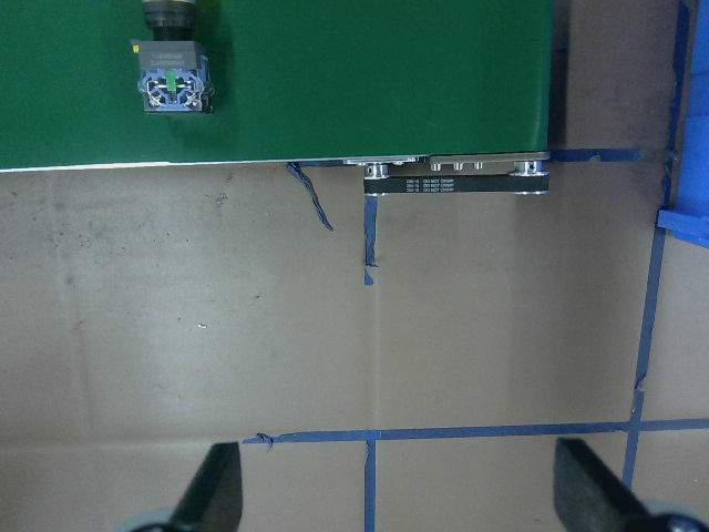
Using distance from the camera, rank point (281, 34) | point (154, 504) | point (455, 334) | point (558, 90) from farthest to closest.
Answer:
point (154, 504) → point (455, 334) → point (558, 90) → point (281, 34)

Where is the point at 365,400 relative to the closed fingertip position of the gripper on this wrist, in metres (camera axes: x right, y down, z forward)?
(-0.005, 0.061, 0.294)

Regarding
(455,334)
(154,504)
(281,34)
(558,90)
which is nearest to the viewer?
(281,34)

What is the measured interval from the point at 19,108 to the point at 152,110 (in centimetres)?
8.8

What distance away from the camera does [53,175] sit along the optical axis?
40.2 cm

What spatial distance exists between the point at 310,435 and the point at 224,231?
0.196m

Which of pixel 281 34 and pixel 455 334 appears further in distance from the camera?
pixel 455 334

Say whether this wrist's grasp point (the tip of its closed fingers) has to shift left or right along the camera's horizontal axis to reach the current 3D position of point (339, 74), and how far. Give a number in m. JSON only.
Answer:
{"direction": "left", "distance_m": 0.023}

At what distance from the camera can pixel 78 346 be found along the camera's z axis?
0.434 meters

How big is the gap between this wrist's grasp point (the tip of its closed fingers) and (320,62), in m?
0.252

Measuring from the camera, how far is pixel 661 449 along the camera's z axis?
0.474 m

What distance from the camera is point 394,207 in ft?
1.363

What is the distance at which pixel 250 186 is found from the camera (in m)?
0.408

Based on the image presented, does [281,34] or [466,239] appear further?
[466,239]

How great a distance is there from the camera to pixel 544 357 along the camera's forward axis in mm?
449

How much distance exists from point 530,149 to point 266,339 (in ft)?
0.841

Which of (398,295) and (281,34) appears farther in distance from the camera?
(398,295)

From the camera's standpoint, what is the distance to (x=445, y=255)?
16.77 inches

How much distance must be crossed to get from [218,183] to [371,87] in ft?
0.491

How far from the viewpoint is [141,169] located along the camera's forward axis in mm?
403

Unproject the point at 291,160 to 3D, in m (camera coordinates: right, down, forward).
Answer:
(-0.043, -0.070, 0.340)

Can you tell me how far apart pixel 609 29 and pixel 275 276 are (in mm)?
322

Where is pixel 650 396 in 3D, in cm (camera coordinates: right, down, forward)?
(26.4, 11.7, 46.1)

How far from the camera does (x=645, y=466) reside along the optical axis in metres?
0.477

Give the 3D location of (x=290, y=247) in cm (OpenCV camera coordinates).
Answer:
(-5.4, -1.5, 42.1)

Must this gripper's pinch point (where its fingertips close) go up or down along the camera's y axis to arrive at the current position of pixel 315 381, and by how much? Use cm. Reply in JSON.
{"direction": "down", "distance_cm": 4.3}

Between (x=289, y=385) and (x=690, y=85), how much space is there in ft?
1.327
